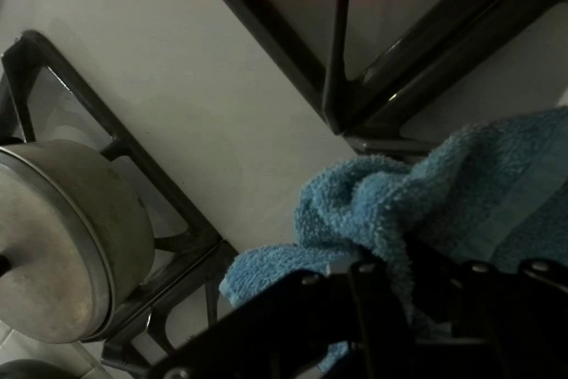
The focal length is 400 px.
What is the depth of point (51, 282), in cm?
28.3
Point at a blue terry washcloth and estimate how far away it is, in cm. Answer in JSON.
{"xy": [537, 185], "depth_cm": 14.6}
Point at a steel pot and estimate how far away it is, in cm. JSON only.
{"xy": [54, 241], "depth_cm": 26.5}
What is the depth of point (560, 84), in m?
0.22
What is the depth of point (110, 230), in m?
0.28
